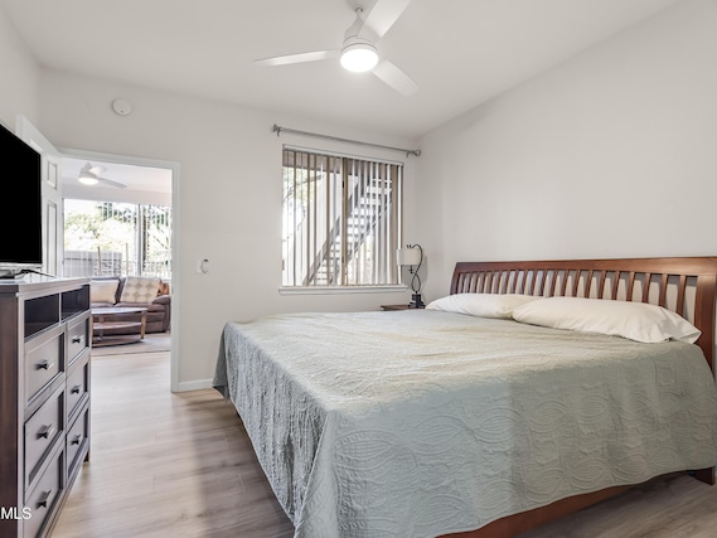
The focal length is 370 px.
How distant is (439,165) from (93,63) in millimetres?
3290

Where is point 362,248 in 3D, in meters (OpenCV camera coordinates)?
(0.04, -0.24, 4.35)

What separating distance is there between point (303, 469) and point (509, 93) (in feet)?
11.2

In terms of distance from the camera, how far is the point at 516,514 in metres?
1.33

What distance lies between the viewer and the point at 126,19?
2274 millimetres

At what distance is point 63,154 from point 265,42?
189 centimetres

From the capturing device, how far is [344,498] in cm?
102

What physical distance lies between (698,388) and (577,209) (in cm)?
137

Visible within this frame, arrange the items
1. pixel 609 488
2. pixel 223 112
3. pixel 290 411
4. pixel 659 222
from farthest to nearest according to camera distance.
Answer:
pixel 223 112 > pixel 659 222 > pixel 609 488 > pixel 290 411

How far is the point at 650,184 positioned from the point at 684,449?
1.51 metres

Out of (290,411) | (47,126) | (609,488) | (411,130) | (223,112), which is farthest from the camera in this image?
(411,130)

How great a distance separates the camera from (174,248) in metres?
3.20

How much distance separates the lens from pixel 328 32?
243cm

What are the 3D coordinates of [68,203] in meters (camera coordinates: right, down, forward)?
(-5.55, -1.25, 6.77)

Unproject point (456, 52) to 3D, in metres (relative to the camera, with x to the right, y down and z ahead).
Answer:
(0.71, -1.58, 2.71)

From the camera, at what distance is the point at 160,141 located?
319 centimetres

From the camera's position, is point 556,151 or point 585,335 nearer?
point 585,335

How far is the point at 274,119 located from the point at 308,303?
191 centimetres

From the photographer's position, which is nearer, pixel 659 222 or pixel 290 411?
pixel 290 411

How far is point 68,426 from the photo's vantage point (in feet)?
5.03

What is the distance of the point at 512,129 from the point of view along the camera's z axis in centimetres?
327

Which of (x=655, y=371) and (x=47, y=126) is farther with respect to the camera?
(x=47, y=126)

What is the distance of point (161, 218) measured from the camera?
7441mm
